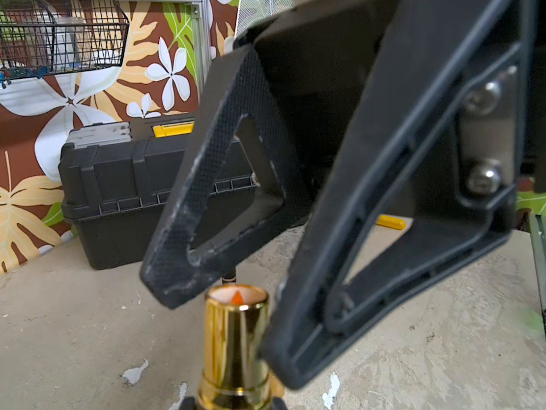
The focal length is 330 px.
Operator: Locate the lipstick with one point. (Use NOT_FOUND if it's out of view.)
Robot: (234, 338)
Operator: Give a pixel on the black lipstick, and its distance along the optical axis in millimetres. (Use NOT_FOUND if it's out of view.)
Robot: NOT_FOUND
